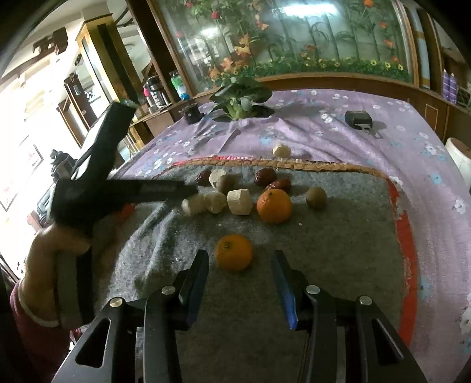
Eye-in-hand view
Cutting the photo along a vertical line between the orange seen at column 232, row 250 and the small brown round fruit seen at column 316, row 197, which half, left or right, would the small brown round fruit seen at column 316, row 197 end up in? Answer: right
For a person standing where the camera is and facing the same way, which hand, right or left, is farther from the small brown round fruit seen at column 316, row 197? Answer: left
